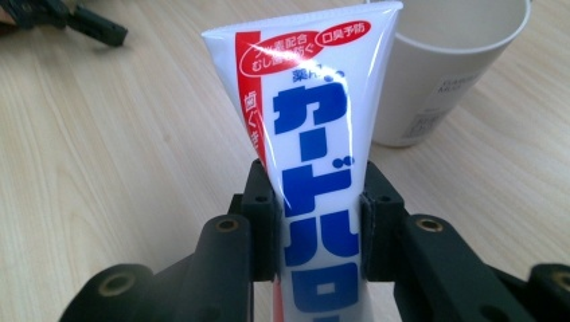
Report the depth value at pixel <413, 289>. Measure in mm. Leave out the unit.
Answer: 67
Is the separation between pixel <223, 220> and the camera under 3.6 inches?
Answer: Yes.
